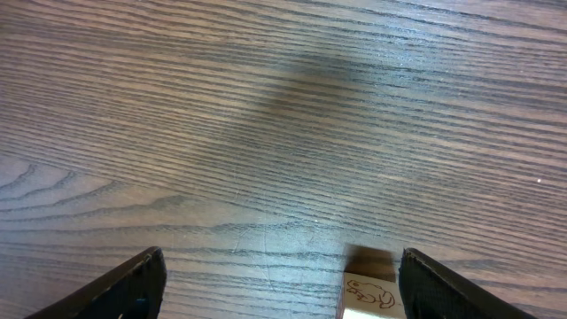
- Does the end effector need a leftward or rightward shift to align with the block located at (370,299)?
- right
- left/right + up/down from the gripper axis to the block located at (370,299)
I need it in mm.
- right by 45 millimeters, down by 54 millimeters
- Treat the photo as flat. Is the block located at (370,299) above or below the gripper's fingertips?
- below
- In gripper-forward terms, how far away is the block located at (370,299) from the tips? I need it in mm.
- approximately 30 millimeters
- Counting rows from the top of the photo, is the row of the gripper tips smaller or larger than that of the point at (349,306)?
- smaller
